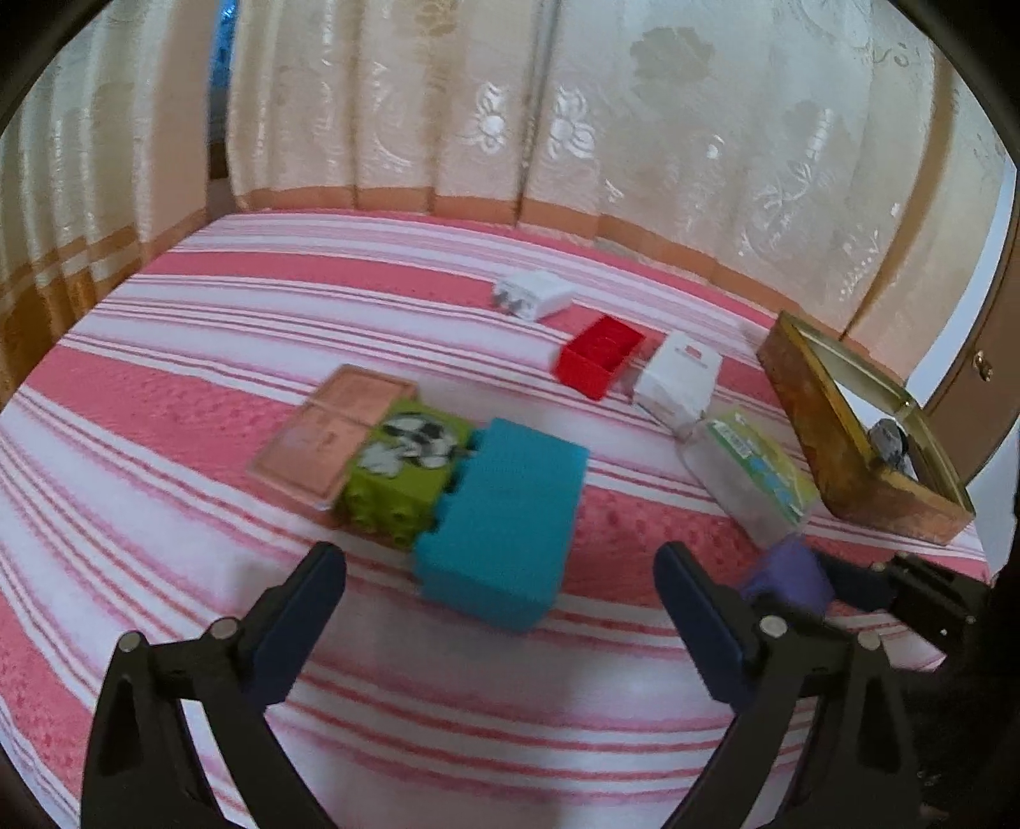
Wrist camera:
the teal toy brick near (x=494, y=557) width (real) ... 4.1cm
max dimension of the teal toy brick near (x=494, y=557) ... 6.7cm
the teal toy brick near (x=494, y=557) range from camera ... 10.6cm
